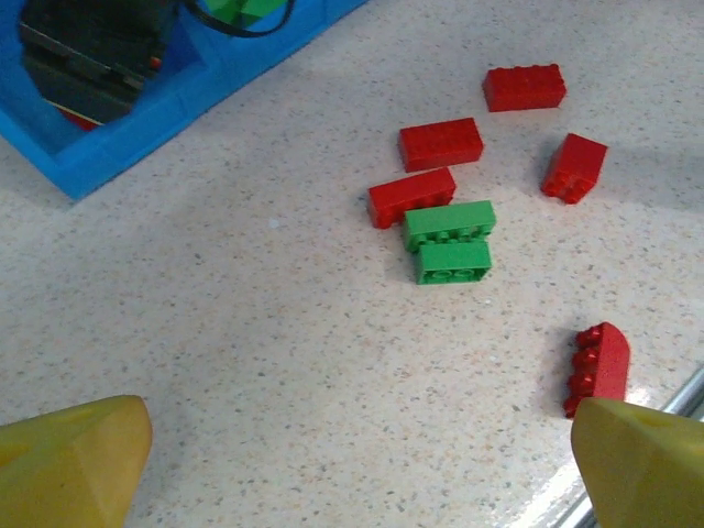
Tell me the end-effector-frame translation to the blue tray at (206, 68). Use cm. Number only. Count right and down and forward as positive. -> -11.8, -5.8, +28.7
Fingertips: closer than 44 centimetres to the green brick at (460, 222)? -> yes
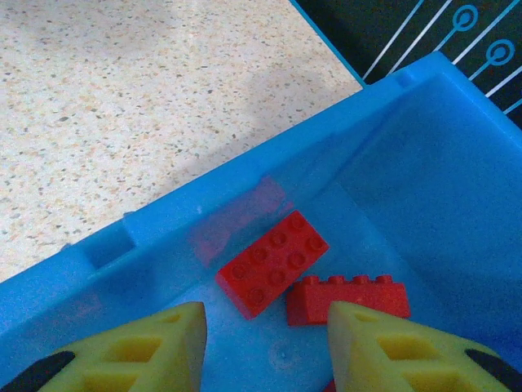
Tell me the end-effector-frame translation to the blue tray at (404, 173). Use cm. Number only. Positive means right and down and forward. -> +8.4, -0.1, +11.1
